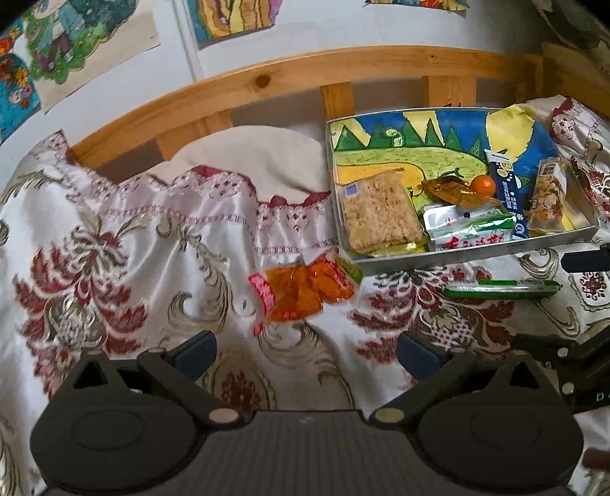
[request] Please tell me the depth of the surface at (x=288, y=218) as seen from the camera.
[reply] 35.1 cm
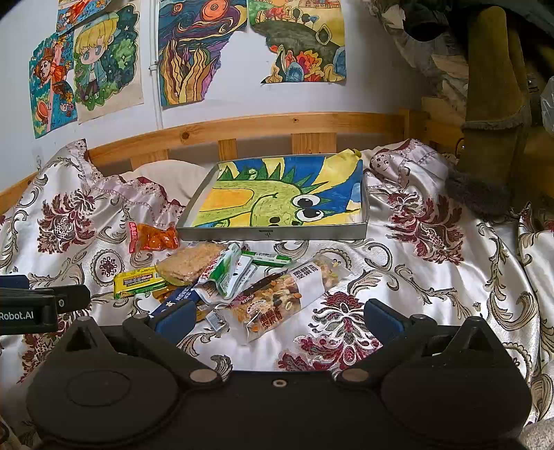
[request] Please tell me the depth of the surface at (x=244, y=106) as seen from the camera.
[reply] 63.8 cm
